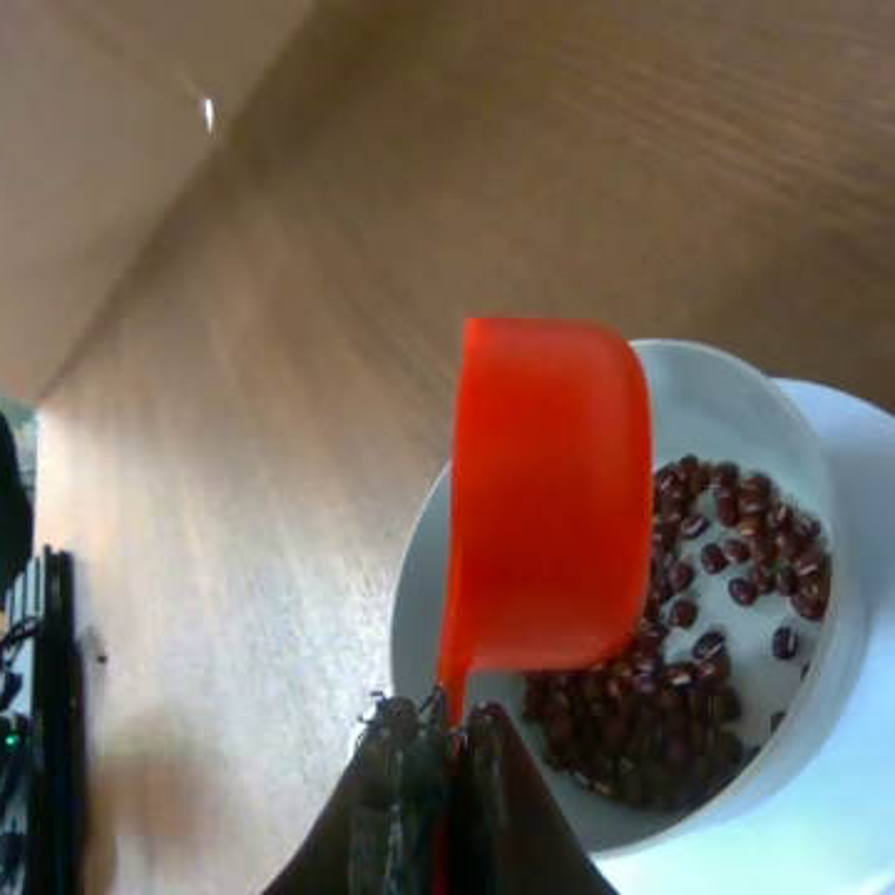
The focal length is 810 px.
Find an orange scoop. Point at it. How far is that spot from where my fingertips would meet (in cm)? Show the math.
Where the fingertips would meet: pixel (453, 742), depth ~ 9.5 cm
Orange scoop: pixel (553, 401), depth ~ 10.3 cm
Ahead = object depth - fingertip depth = 10.3 - 9.5 = 0.8 cm
Right of the fingertips ~ 1.3 cm
Down from the fingertips ~ -4.1 cm
Straight-line distance = sqrt(ahead**2 + right**2 + down**2) = sqrt(0.8**2 + 1.3**2 + (-4.1)**2) = 4.4 cm
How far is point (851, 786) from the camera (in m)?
0.169
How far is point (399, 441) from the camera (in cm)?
40.6
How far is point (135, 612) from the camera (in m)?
0.536
